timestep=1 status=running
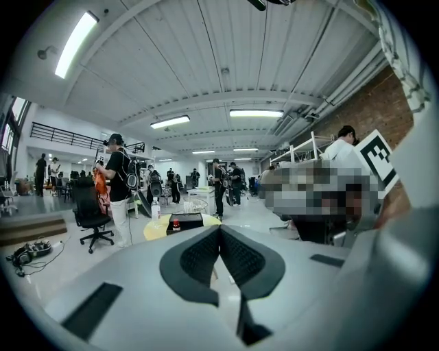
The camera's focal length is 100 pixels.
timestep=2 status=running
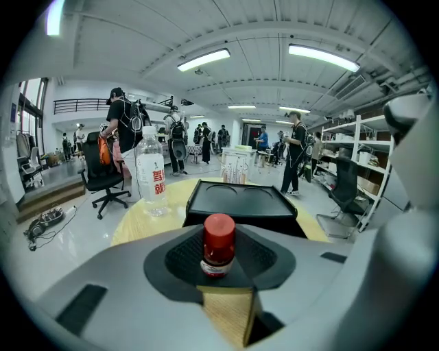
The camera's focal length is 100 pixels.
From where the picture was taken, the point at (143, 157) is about 0.20 m away.
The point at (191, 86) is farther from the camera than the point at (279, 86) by 0.92 m.
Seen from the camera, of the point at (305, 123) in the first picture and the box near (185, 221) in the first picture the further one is the point at (305, 123) in the first picture.
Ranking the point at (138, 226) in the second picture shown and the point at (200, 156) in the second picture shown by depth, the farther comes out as the point at (200, 156) in the second picture shown.
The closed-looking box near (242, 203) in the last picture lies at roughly 0.24 m from the camera.
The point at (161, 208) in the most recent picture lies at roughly 0.25 m from the camera.
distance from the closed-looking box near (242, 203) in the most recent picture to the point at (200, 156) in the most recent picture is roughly 4.11 m
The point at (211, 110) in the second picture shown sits 4.62 m from the camera.
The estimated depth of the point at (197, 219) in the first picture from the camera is 0.74 m.
